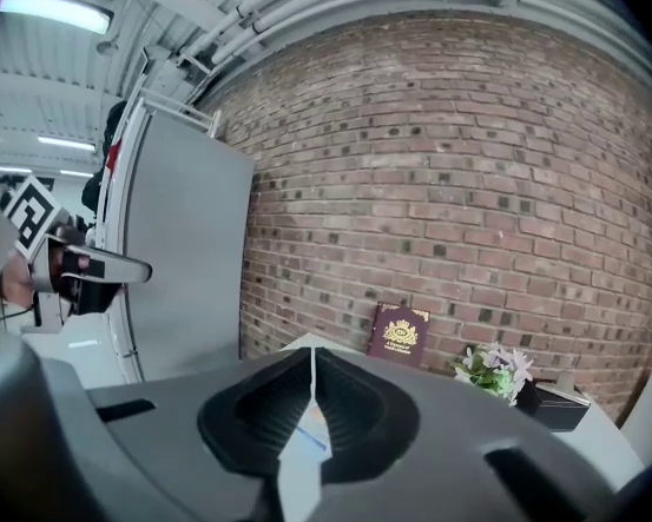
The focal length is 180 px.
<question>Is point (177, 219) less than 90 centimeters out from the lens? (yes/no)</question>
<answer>Yes.</answer>
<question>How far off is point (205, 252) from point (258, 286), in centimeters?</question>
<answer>31.2</answer>
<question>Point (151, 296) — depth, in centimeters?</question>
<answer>43.1</answer>
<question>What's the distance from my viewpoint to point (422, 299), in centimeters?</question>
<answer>52.5</answer>
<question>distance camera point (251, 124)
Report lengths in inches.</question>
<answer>33.9</answer>
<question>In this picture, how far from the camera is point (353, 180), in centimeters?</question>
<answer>61.5</answer>
